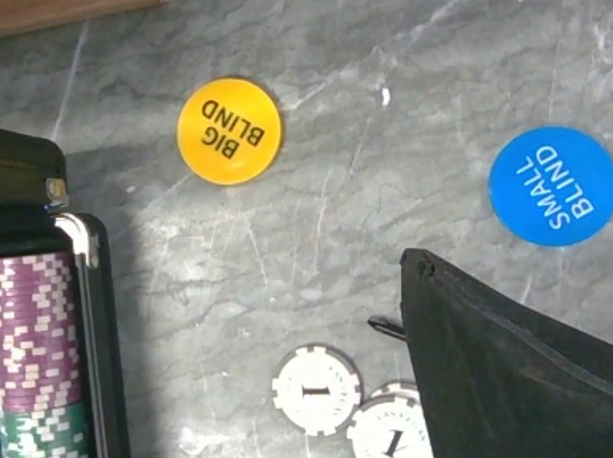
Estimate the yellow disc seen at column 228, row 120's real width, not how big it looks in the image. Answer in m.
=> 0.050
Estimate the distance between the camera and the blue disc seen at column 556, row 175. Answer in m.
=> 0.288
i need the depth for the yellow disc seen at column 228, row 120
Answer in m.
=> 0.326
